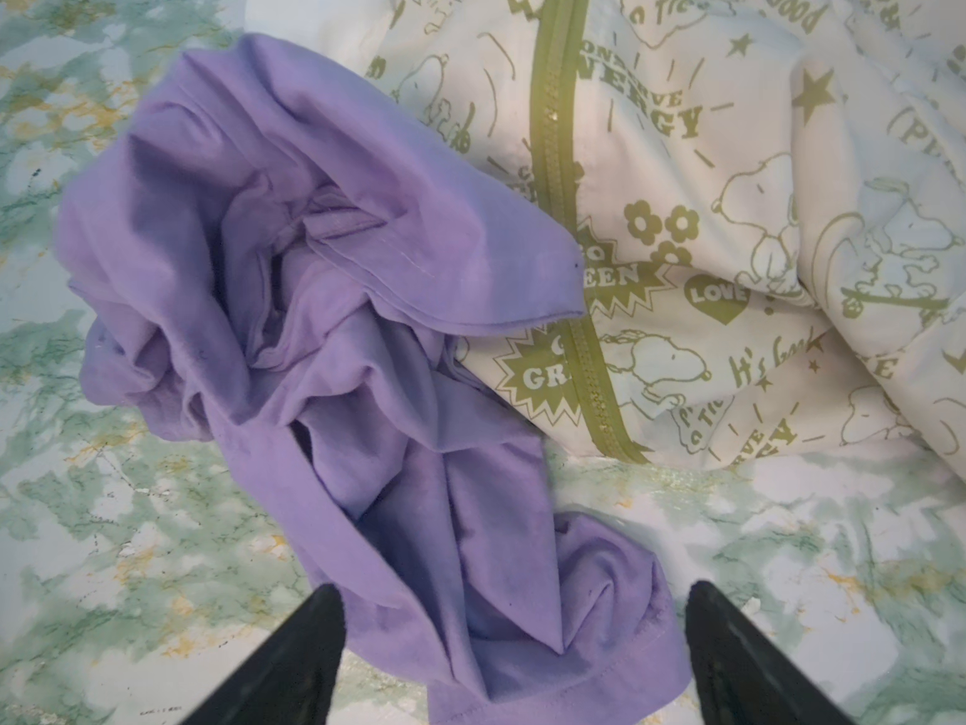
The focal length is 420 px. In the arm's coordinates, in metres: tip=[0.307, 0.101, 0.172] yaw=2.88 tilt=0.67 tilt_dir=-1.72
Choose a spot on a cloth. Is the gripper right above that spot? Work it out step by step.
Cloth: at (284, 244)
Going straight down, the gripper lands at: (530, 517)
Gap right in the image: about -0.113 m
Gap up in the image: about 0.123 m
Image right, in the arm's axes = (cos(yaw), sin(yaw)) = (cos(2.88), sin(2.88)) = (-0.966, 0.259)
Image up, in the arm's axes = (-sin(yaw), cos(yaw)) = (-0.259, -0.966)
Move = gap right * image right + gap up * image up = -0.113 * (-0.966, 0.259) + 0.123 * (-0.259, -0.966) = (0.077, -0.148) m
Goal = tip + move = (0.307, 0.101) + (0.077, -0.148) = (0.384, -0.047) m
Length of the move = sqrt(0.077^2 + (-0.148)^2) = 0.167 m
Lined up (within 0.02 m)? 0.167 >= 0.02, so no
